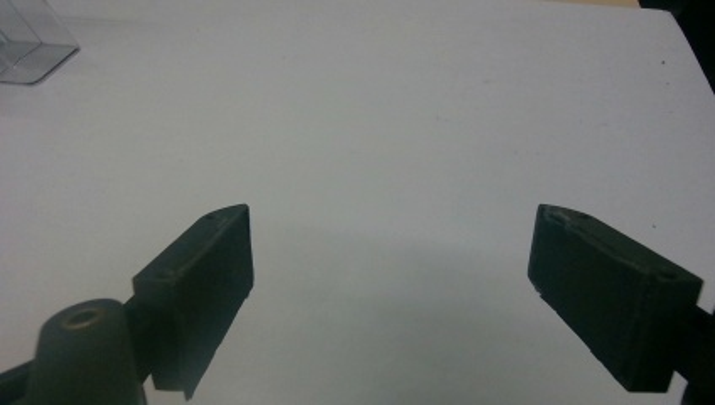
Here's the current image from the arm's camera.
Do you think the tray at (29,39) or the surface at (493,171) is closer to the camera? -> the surface at (493,171)
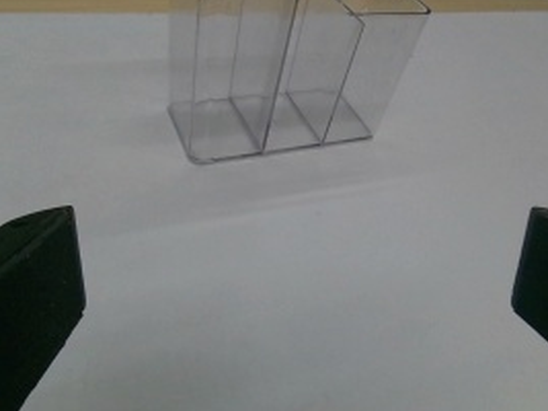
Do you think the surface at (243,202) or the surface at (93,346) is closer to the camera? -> the surface at (93,346)
